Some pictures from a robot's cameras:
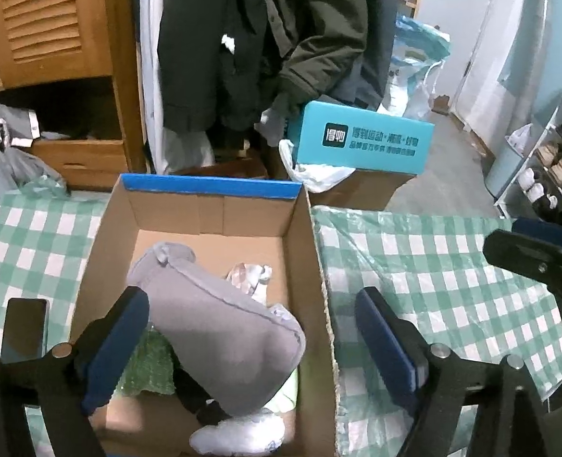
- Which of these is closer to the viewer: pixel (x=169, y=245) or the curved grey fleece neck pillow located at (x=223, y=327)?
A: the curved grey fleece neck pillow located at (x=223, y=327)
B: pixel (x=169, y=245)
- A
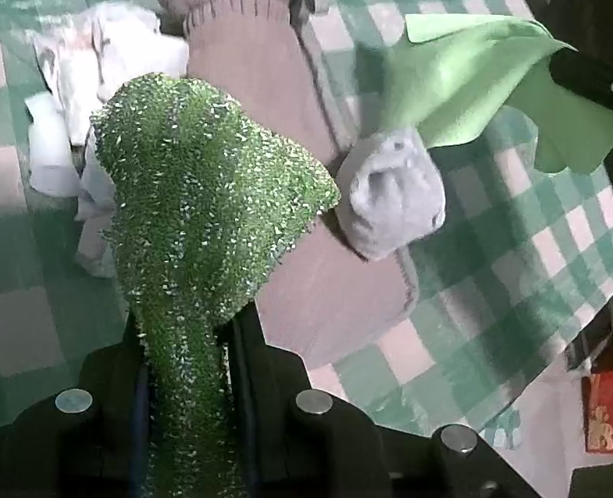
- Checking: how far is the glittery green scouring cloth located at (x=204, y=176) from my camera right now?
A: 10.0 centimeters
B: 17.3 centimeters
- A
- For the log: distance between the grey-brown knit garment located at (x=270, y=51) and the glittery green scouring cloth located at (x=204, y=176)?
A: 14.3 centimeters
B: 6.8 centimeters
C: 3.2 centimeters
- A
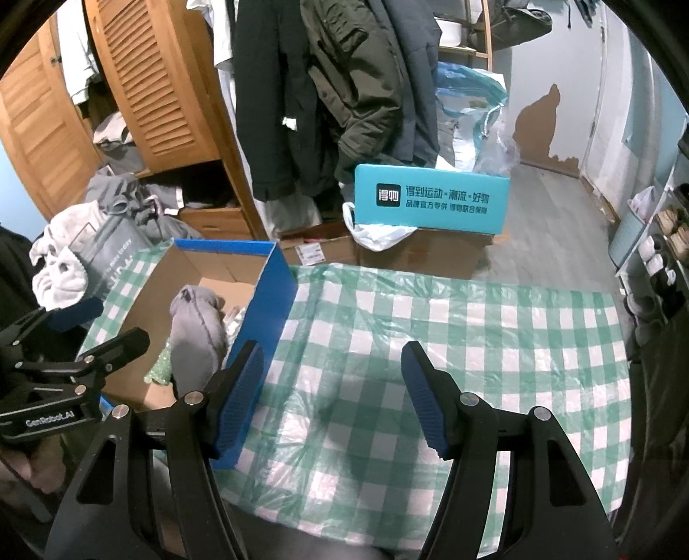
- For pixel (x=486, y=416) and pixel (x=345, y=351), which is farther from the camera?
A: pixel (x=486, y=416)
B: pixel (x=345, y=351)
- B
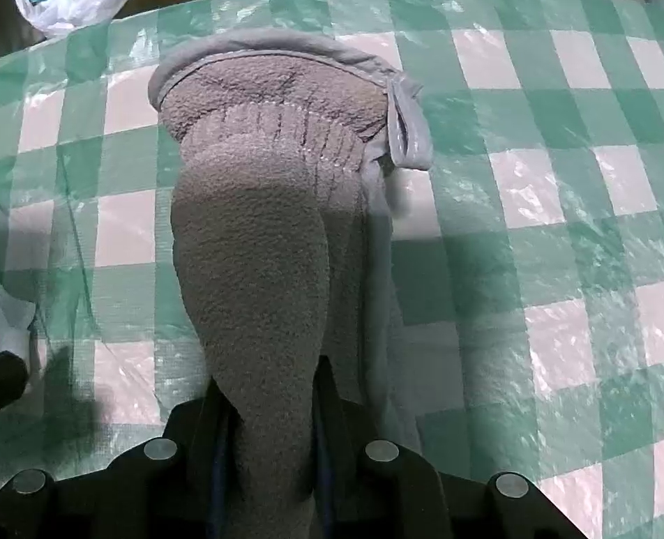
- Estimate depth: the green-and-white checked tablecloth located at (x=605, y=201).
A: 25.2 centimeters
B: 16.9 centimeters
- B
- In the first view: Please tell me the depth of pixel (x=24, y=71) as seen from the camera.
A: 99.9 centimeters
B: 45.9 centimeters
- B
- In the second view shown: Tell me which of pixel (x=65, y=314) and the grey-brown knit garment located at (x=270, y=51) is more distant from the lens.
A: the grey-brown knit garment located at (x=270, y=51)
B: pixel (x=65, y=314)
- A
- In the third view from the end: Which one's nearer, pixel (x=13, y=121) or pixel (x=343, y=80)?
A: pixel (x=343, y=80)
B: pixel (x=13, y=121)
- B
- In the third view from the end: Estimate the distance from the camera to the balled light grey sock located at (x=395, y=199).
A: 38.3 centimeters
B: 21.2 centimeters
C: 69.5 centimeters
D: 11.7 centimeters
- B
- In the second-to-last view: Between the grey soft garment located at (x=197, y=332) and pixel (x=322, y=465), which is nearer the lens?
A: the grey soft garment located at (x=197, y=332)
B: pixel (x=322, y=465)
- B
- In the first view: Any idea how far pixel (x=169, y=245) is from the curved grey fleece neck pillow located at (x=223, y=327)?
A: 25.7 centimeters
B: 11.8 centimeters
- B
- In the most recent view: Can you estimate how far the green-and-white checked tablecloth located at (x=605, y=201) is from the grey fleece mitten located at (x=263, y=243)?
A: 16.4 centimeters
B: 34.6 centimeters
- A
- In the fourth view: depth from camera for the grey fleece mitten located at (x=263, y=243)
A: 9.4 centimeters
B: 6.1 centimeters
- A
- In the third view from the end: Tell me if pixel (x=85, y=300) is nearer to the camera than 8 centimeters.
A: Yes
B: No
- B
